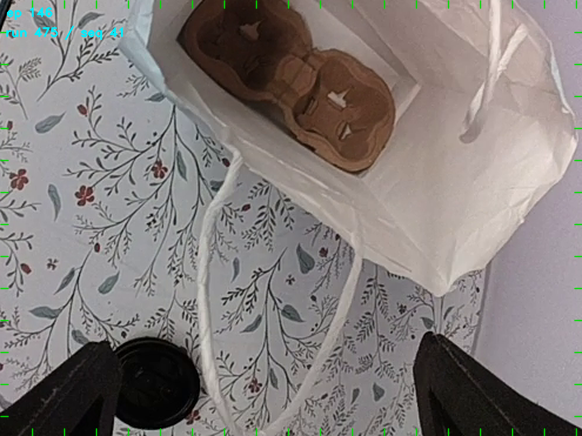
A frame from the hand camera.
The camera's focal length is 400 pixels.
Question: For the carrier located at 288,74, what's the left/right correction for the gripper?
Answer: 0.8in right

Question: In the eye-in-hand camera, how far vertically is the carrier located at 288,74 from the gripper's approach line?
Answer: 1.0in up

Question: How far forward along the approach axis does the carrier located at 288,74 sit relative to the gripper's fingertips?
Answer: 8.1in

